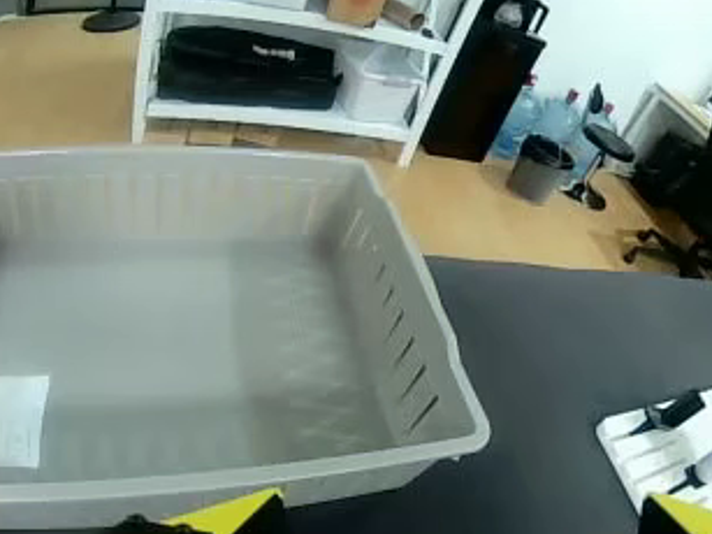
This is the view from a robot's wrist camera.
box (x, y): (x=451, y=381)
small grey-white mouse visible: 0
